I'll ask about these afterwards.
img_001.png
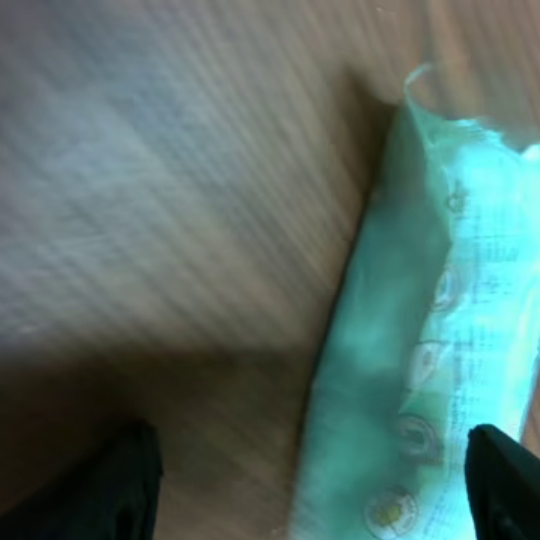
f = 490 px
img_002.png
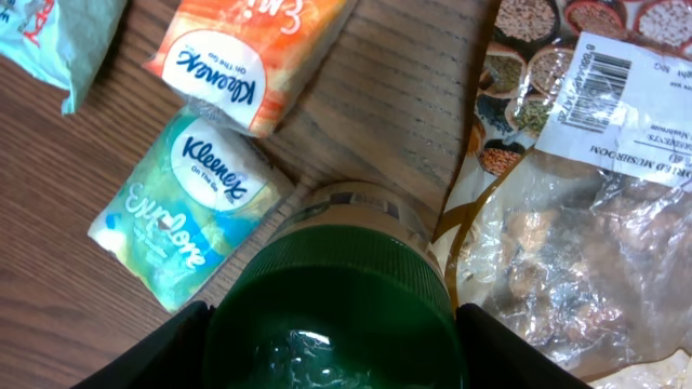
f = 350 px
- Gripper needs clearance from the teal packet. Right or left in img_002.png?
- right
